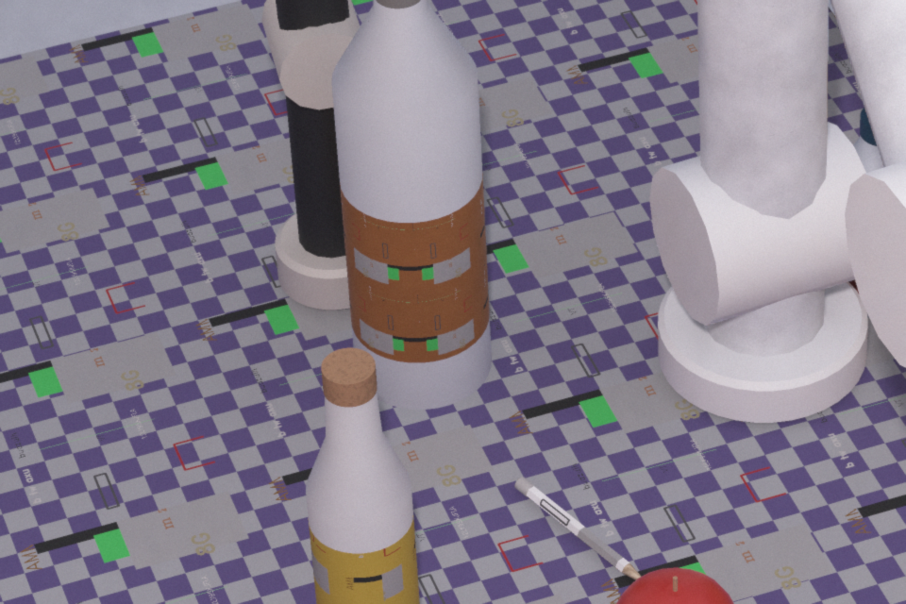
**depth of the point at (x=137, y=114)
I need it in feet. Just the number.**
8.5

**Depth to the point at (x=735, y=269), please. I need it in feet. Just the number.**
7.3

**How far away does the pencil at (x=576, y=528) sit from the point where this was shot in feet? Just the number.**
7.4

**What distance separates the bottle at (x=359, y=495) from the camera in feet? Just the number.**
6.8

